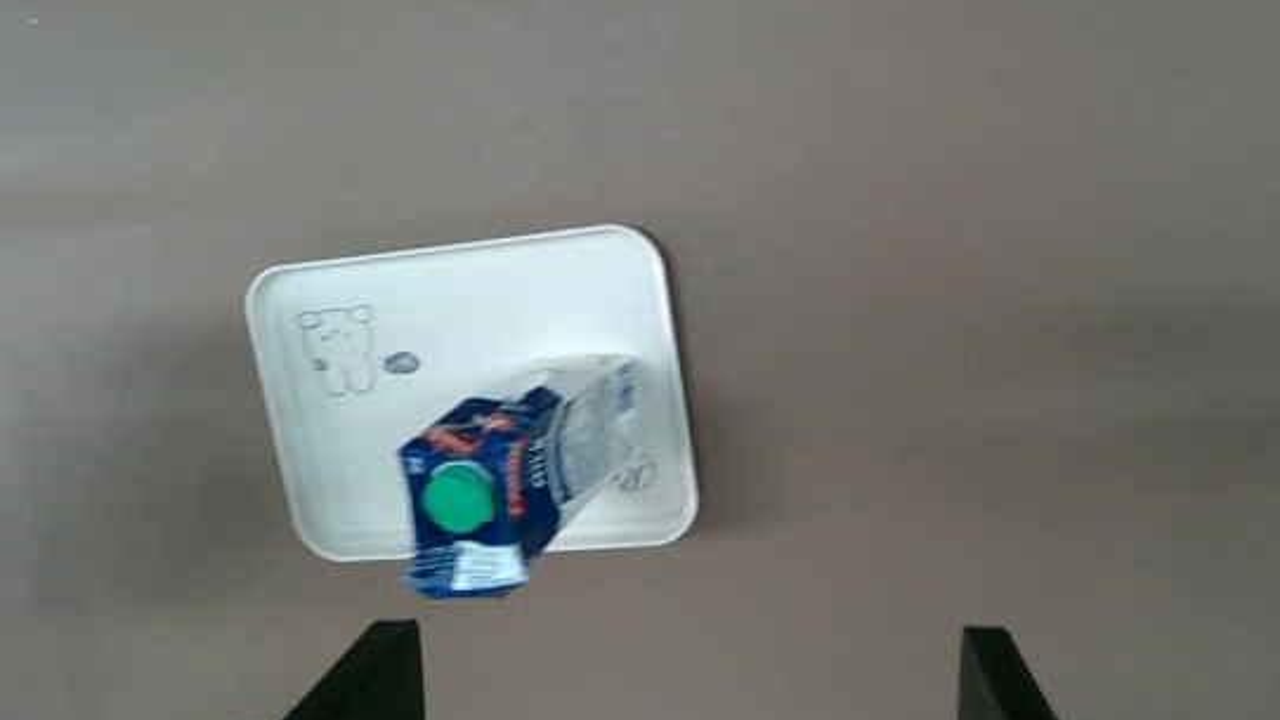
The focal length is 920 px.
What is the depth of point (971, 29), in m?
0.540
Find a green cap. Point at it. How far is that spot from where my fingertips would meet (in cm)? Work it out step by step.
Where the fingertips would meet: pixel (701, 650), depth ≈ 16.4 cm
Green cap: pixel (459, 492), depth ≈ 44.0 cm
Ahead = object depth − fingertip depth = 44.0 − 16.4 = 27.6 cm
Right of the fingertips ≈ -13.5 cm
Down from the fingertips ≈ 2.5 cm
Straight-line distance = √(ahead² + right² + down²) = √(27.6² + (-13.5)² + 2.5²) = 30.8 cm
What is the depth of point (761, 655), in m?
0.642
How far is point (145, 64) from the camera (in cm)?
63.4
